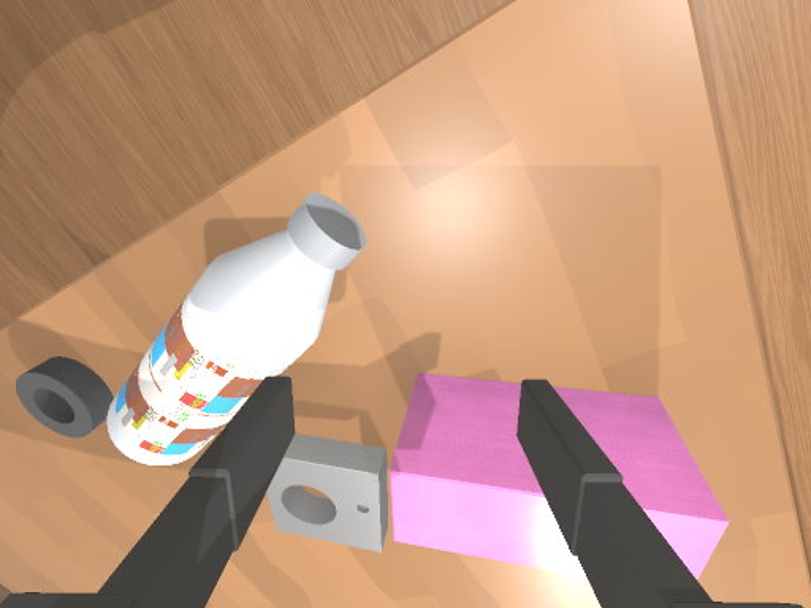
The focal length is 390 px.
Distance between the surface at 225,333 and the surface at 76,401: 192 millimeters
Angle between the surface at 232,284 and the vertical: 50 degrees
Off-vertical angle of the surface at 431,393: 0 degrees
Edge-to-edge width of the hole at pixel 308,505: 40 millimeters
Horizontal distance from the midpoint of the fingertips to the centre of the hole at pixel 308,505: 179 millimeters
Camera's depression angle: 61 degrees
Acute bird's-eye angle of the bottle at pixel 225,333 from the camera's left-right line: 46 degrees
